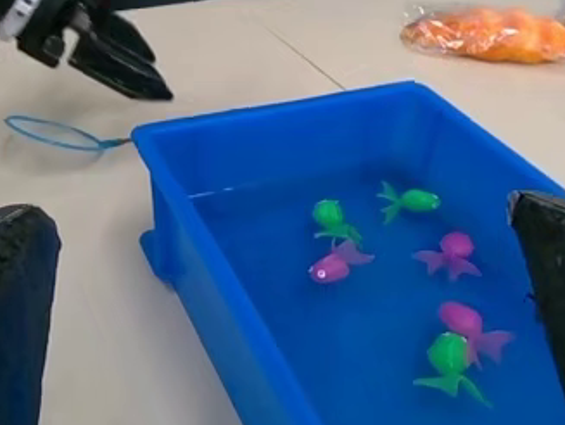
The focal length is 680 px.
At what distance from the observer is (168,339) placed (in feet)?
1.183

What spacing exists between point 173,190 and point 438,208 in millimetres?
191

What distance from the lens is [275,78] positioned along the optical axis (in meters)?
0.632

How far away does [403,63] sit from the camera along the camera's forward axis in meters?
0.699

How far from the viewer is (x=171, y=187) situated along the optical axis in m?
0.330

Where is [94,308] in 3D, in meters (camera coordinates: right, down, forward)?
(-0.105, 0.054, 0.374)

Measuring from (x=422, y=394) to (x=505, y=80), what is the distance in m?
0.444

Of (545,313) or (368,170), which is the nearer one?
(545,313)

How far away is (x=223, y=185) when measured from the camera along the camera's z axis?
41.0cm

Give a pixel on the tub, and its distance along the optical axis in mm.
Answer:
[199, 159], 392 mm

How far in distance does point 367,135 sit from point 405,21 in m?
0.411

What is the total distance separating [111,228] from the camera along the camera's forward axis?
1.394ft

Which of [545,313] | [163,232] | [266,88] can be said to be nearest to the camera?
[545,313]

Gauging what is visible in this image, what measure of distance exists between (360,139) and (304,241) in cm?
7.6

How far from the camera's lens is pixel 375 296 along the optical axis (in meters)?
0.381

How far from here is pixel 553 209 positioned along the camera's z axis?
91mm

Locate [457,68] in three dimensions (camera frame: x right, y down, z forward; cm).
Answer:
(17.7, -14.7, 69.3)

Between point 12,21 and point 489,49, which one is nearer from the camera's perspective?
point 12,21
